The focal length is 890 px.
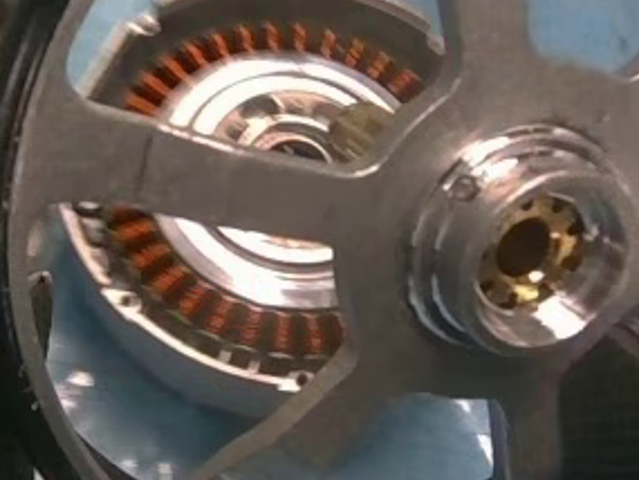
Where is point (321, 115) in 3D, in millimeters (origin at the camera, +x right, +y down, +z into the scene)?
(0, -26, 185)

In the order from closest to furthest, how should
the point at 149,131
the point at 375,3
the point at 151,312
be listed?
the point at 149,131
the point at 151,312
the point at 375,3

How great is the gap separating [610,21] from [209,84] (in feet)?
0.376

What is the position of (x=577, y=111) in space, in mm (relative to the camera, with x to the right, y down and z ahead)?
(22, -11, 81)

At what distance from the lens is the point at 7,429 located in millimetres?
78

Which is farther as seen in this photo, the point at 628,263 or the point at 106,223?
the point at 106,223

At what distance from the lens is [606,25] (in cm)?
23.5

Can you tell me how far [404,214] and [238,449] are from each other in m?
0.029

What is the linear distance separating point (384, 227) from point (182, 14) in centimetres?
11.4

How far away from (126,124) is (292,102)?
115 millimetres

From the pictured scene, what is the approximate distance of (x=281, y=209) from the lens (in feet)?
0.251

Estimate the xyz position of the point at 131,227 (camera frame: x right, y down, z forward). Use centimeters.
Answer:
(-3.4, -0.2, 15.8)

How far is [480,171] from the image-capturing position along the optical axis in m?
0.078

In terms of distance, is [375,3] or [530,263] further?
[375,3]

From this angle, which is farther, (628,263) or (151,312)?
(151,312)

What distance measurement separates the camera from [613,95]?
0.269 ft

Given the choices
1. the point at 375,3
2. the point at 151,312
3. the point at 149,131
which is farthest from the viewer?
the point at 375,3

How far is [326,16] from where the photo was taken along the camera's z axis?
0.195m

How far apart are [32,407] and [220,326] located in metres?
0.083

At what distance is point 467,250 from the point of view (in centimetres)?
7.8

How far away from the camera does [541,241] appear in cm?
8.2

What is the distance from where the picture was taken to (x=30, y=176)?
0.222 feet
